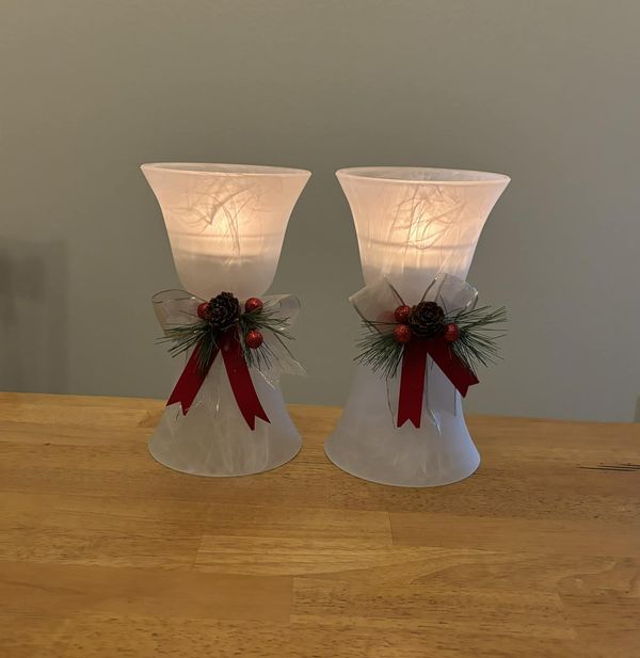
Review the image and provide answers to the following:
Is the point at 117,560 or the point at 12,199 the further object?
the point at 12,199

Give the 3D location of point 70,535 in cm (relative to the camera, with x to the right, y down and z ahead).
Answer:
(-20, 16, 53)

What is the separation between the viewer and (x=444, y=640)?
44 centimetres

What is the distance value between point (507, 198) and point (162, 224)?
465 millimetres

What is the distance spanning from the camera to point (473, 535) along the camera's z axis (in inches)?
21.9

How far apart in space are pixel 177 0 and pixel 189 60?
0.23ft

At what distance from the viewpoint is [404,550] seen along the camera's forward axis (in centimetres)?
53

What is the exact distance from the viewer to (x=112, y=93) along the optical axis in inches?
33.8

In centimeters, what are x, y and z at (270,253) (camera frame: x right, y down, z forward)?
(-5, -7, 63)

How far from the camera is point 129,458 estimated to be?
662 millimetres

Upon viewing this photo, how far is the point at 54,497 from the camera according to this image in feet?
1.92

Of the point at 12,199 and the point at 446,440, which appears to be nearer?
the point at 446,440

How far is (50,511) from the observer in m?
0.56

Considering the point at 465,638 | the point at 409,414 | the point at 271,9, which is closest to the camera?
the point at 465,638

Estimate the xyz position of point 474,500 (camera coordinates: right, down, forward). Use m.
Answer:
(0.14, 0.16, 0.61)

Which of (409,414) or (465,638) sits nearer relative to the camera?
(465,638)

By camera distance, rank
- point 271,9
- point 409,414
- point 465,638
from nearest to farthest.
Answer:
1. point 465,638
2. point 409,414
3. point 271,9

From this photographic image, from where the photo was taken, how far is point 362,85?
840 mm

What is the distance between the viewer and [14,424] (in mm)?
723

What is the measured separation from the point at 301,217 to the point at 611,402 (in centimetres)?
53

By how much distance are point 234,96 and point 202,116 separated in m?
0.05

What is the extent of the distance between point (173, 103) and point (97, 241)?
22 cm

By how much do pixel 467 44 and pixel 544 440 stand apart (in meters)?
0.49
